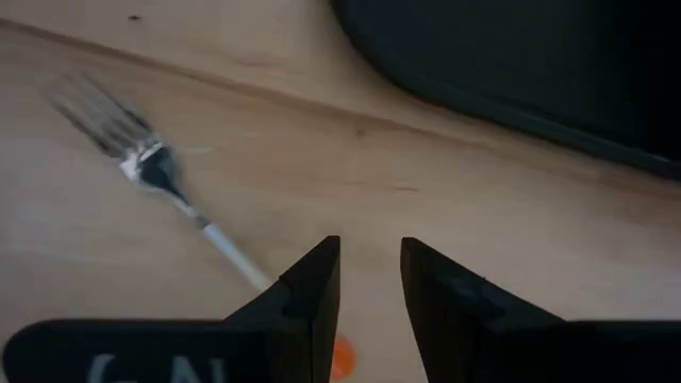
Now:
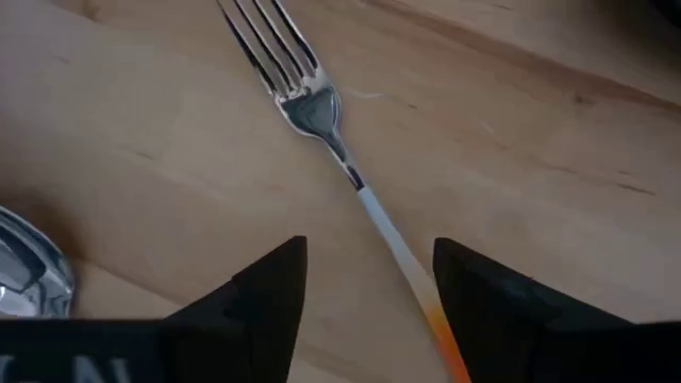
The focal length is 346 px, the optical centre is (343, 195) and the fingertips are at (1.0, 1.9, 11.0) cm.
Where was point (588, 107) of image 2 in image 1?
[365, 137]
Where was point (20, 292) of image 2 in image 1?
out of view
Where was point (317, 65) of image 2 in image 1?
[152, 131]
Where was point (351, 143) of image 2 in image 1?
[193, 190]
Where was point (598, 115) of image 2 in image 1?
[373, 142]
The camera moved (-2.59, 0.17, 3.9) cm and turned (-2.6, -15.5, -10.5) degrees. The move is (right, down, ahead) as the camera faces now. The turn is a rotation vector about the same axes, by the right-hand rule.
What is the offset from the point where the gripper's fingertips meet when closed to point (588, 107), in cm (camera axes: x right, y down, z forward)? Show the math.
In image 1: (365, 137)
Lens distortion: small
Corrected for the turn = (365, 137) rotated by (2.6, 15.5, 10.5) degrees = (476, 131)
Shift in x = 476 - 588 = -112 px
Pixels from centre = 476 - 343 = 133 px
Depth = (focal length · move right - pixels from centre · move ahead) / shift = (346 · (-2.59) - 133 · 3.9) / (-112) = (-896.14 - 518.7) / (-112) = -1414.84 / (-112) = 12.6 cm
Right of the camera ≈ 9.1 cm
Down from the camera ≈ -3.2 cm
From the fingertips = (right, down, depth) - fingertips = (9.1, -3.2, 12.6) - (1.0, 1.9, 11.0) = (8.1, -5.1, 1.6) cm
Would the fingertips close on that exact spot? no
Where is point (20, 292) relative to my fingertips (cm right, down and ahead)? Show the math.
In image 1: out of view, so can't triangulate
Estimated depth ≈ 14.1 cm
Right of the camera = (x - centre x) · depth / focal length = (20 - 343) · 14.1 / 346 = -13.2 cm
Down from the camera = (y - centre y) · depth / focal length = (292 - 195) · 14.1 / 346 = 4.0 cm
From the fingertips = (right, down, depth) - fingertips = (-13.2, 4.0, 14.1) - (1.0, 1.9, 11.0) = (-14.2, 2.1, 3.1) cm
Would the fingertips close on that exact spot? no
